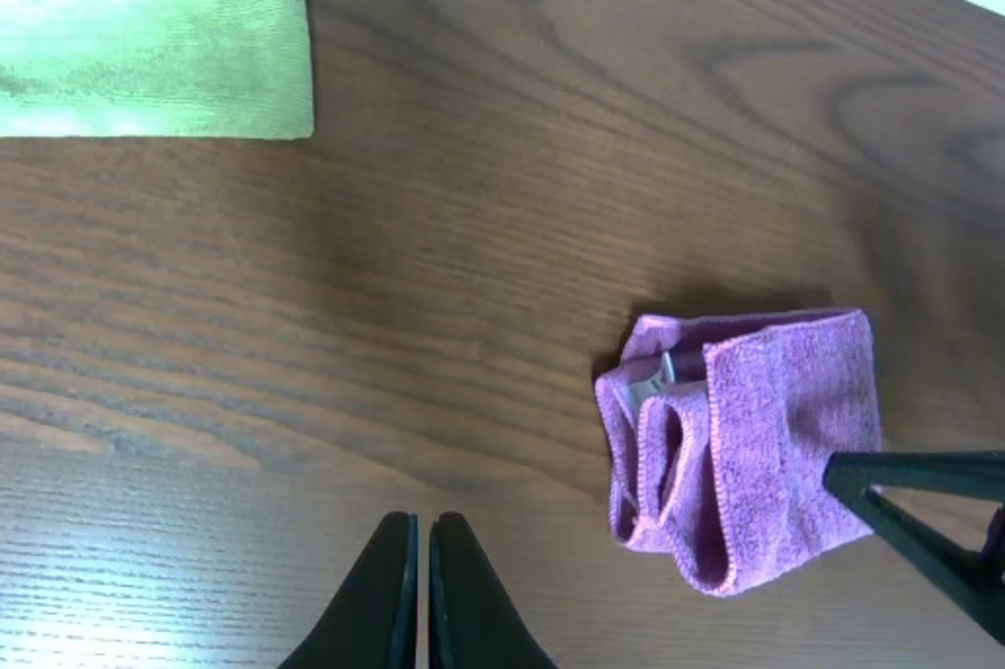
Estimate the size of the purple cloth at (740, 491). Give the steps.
Physical span ~ 12.7 cm
Endpoints: (734, 317), (744, 590)
Apparent span = sqrt((744 - 734)**2 + (590 - 317)**2) = 273 px
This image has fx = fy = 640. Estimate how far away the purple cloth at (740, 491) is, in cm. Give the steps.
Distance = focal length * physical span / apparent span = 640 * 12.7 / 273 = 29.8 cm
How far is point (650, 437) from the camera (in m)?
0.291
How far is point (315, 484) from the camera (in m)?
0.278
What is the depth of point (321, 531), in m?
0.277
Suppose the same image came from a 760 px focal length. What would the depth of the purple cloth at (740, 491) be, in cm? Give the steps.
Distance = focal length * physical span / apparent span = 760 * 12.7 / 273 = 35.4 cm
